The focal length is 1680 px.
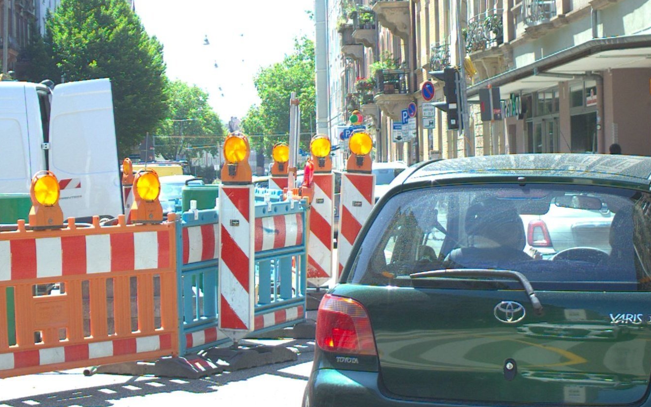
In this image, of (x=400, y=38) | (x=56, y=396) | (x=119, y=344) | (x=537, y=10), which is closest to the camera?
(x=56, y=396)

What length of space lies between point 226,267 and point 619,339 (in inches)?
267

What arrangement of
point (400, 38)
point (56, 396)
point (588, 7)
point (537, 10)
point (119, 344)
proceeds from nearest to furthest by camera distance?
point (56, 396), point (119, 344), point (588, 7), point (537, 10), point (400, 38)

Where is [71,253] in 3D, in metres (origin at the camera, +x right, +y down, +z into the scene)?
(-1.66, 0.33, 10.97)

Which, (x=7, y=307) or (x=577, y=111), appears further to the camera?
(x=577, y=111)

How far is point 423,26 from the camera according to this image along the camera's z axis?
6320cm

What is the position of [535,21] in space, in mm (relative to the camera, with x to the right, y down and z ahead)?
(4865, -4187, 38997)

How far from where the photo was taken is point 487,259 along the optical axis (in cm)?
611

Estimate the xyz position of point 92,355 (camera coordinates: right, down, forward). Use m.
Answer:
(-1.52, 0.99, 11.00)

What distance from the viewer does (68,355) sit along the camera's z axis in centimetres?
1085

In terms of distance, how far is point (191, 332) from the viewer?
11675 millimetres

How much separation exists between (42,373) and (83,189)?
9.27 meters

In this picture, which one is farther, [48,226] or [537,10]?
[537,10]

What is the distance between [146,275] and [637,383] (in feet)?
21.4

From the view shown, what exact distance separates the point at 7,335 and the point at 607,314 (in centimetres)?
779

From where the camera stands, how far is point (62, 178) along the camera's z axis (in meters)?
20.6

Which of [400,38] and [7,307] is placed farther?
[400,38]

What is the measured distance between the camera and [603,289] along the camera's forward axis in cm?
574

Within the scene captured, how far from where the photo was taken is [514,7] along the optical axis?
4244cm

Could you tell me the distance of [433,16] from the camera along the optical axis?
61.7 metres

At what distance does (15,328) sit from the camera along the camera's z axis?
1249 cm

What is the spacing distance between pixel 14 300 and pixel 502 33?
31.1 metres

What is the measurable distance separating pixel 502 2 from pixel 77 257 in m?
34.7
